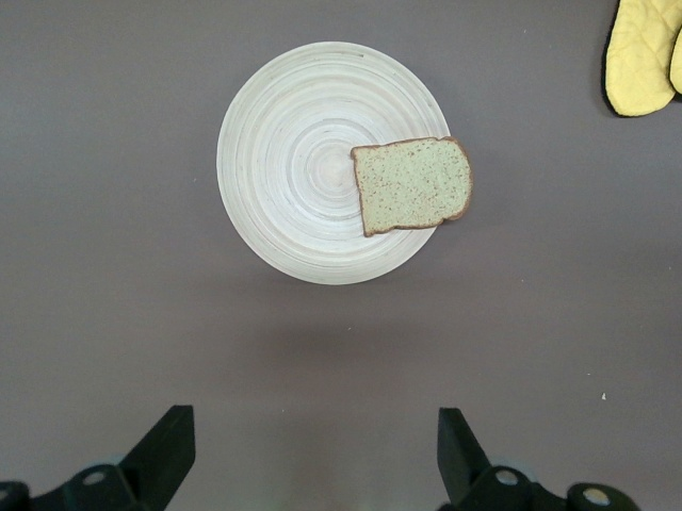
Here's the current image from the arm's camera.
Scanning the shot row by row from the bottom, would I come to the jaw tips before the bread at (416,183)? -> yes
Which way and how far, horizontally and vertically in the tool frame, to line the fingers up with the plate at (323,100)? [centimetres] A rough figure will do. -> left by 2 cm, then up by 23 cm
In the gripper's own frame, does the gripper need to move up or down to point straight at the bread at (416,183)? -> up
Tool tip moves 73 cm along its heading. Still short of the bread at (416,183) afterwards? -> no
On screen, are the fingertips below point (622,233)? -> yes
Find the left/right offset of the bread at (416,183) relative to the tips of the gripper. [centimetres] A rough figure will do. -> right by 10 cm
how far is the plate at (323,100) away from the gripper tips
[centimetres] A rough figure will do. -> 44 cm
